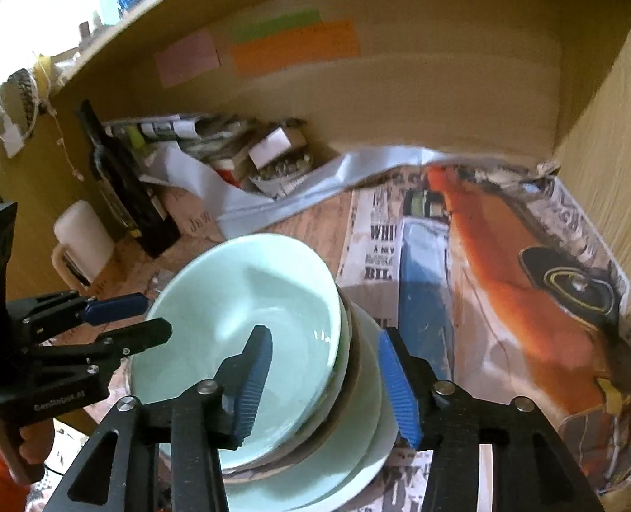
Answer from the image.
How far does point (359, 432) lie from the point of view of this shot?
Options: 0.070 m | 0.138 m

0.138 m

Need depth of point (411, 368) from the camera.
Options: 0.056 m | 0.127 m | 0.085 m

0.085 m

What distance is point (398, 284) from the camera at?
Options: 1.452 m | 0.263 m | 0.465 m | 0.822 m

0.263 m

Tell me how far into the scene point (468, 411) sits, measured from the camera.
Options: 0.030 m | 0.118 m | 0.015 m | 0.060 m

0.060 m

